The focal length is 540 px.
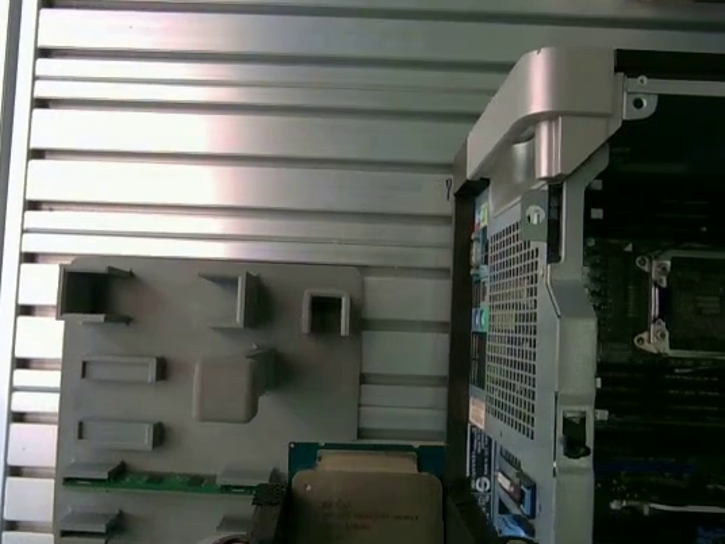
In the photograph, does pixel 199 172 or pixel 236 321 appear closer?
pixel 236 321

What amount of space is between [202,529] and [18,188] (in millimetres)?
291

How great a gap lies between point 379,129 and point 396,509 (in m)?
0.32

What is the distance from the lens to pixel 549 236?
0.25 m

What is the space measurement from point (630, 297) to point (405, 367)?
0.17 m

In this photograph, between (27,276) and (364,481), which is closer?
(364,481)

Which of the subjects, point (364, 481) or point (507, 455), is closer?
point (364, 481)

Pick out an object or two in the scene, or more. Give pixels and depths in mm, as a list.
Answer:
- metal lid (363, 533): 146 mm

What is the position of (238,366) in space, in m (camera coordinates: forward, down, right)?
(0.248, 0.044, -0.058)

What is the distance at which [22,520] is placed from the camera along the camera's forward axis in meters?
0.37

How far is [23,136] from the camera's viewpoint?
400 millimetres

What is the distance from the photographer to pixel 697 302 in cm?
38.5

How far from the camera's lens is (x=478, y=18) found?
0.42 metres

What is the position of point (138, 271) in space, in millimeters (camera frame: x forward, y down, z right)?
(389, -1, -166)

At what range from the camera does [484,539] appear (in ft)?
0.40

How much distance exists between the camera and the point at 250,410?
0.25m

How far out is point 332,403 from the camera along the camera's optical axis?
385 millimetres

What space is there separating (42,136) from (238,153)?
6.02 inches
